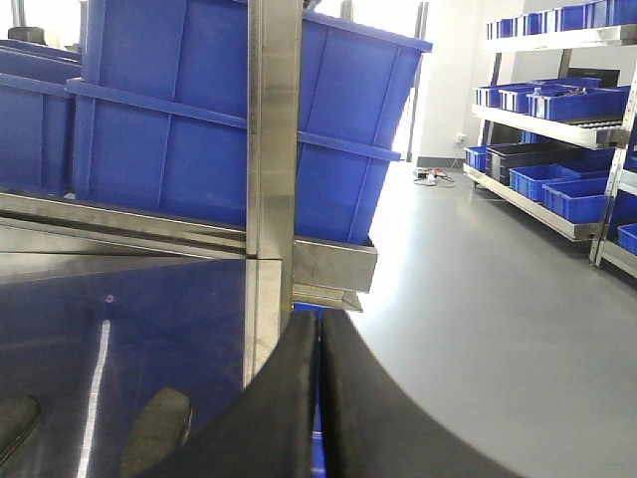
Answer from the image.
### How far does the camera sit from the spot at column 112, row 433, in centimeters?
35.1 centimeters

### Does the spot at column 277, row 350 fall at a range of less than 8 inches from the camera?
yes

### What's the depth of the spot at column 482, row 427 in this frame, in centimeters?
150.8 centimeters

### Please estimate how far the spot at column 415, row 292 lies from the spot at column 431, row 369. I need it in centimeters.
63.1 centimeters

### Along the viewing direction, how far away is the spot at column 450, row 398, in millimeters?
1633 millimeters

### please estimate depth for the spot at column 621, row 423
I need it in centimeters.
155.9 centimeters

